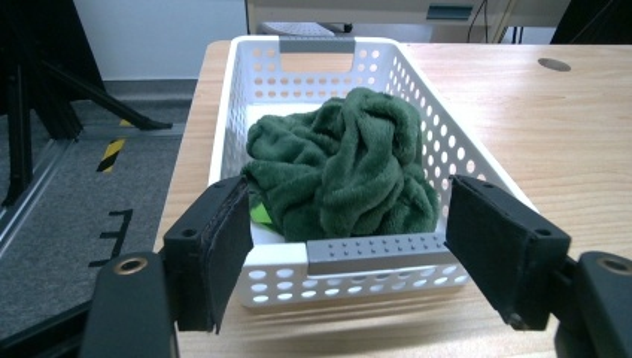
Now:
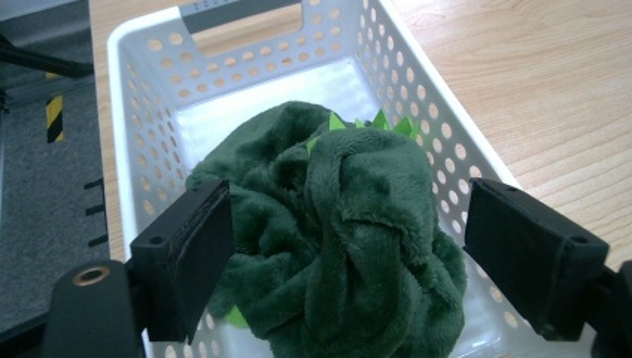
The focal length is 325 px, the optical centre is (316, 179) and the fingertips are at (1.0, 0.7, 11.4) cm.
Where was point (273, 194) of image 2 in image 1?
[311, 138]
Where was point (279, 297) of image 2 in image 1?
[303, 177]
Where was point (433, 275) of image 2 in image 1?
[414, 187]
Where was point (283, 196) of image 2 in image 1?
[318, 139]
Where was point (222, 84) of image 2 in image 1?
[286, 95]
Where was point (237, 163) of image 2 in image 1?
[290, 120]
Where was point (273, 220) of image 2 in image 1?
[307, 148]
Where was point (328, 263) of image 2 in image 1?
[346, 139]
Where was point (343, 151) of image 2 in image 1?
[367, 94]
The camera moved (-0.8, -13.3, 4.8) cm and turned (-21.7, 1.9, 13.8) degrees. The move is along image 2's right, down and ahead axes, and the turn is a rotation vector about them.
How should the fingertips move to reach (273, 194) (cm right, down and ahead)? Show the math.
In image 1: (311, 138)
Lens distortion: small
With the camera's turn undone = (311, 138) rotated by (21.7, -1.9, -13.8) degrees = (272, 5)
Shift in y = 5 - 194 = -189 px
Pixels from centre = 5 - 179 = -174 px
Depth = (focal length * move down - pixels from centre * move ahead) / shift = (325 * (-13.3) - (-174) * 4.8) / (-189) = (-4322.5 - (-835.2)) / (-189) = -3487.3 / (-189) = 18.5 cm
Right of the camera = (x - centre x) * depth / focal length = (273 - 316) * 18.5 / 325 = -2.4 cm
Down from the camera = (y - centre y) * depth / focal length = (194 - 179) * 18.5 / 325 = 0.9 cm
Offset = (right, down, depth) - fingertips = (-2.4, 0.9, 18.5) - (1.0, 0.7, 11.4) = (-3.4, 0.2, 7.1) cm
Between the fingers? no
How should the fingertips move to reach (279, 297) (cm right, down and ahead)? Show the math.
In image 1: (303, 177)
Lens distortion: small
With the camera's turn undone = (303, 177) rotated by (21.7, -1.9, -13.8) degrees = (275, 53)
Shift in y = 53 - 297 = -244 px
Pixels from centre = 53 - 179 = -126 px
Depth = (focal length * move down - pixels from centre * move ahead) / shift = (325 * (-13.3) - (-126) * 4.8) / (-244) = (-4322.5 - (-604.8)) / (-244) = -3717.7 / (-244) = 15.2 cm
Right of the camera = (x - centre x) * depth / focal length = (279 - 316) * 15.2 / 325 = -1.7 cm
Down from the camera = (y - centre y) * depth / focal length = (297 - 179) * 15.2 / 325 = 5.5 cm
Offset = (right, down, depth) - fingertips = (-1.7, 5.5, 15.2) - (1.0, 0.7, 11.4) = (-2.7, 4.8, 3.8) cm
Between the fingers? no
